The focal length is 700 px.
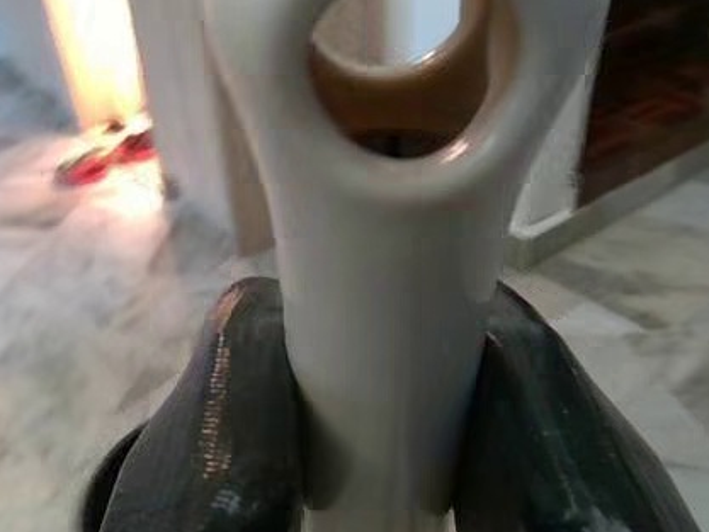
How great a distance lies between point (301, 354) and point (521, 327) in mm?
27

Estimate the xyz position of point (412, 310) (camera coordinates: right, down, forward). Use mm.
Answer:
(5, 4, 63)

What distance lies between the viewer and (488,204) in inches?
2.41

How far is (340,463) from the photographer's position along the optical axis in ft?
0.25

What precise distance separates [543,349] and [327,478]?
0.092 ft

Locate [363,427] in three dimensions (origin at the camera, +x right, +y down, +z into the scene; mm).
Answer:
(1, 17, 72)

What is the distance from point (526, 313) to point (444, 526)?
3.0 centimetres

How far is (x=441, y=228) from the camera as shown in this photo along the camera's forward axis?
0.06 m

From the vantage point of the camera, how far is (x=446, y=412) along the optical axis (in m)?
0.07

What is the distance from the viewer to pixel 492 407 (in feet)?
0.24

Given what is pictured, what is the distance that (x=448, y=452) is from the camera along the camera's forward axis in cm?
7.7

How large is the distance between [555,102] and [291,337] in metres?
0.03

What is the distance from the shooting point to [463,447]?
3.12 inches

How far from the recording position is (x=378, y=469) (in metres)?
0.08

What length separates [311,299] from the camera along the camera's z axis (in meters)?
0.07

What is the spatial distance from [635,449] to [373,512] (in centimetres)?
3.0

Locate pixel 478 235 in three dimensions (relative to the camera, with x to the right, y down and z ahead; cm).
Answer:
(1.1, -0.3, 6.2)
